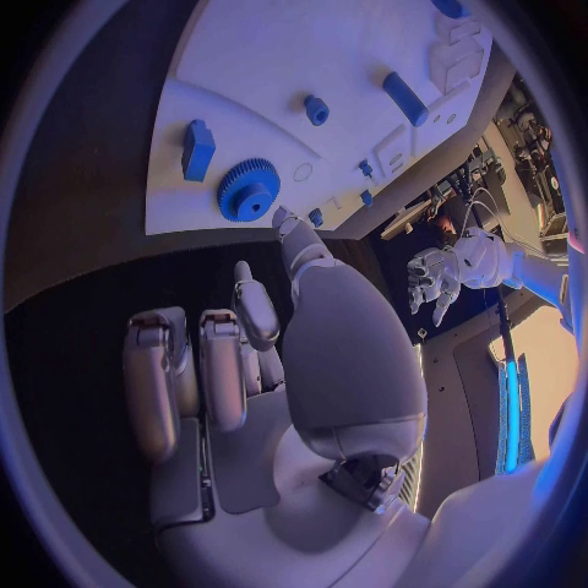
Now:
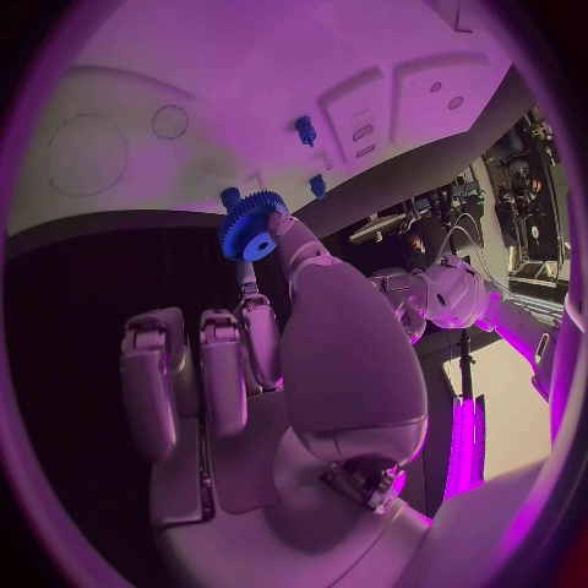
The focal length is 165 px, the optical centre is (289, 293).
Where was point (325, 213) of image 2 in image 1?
[366, 216]
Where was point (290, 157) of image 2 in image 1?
[353, 183]
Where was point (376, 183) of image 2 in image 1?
[404, 184]
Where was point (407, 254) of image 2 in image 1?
[439, 238]
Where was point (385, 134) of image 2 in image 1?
[408, 154]
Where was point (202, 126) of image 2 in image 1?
[316, 173]
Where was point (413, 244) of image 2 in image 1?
[443, 227]
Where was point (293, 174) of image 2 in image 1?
[352, 193]
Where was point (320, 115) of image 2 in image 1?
[373, 158]
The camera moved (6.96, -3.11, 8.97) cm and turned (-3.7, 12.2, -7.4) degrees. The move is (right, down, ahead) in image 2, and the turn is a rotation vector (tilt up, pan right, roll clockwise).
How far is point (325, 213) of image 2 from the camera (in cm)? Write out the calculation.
Match in image 1: (366, 216)
Lens distortion: too large to triangulate
Depth by eye: about 39.2 cm
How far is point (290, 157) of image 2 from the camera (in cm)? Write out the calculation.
Match in image 1: (353, 183)
Lens distortion: too large to triangulate
Depth by eye: about 15.3 cm
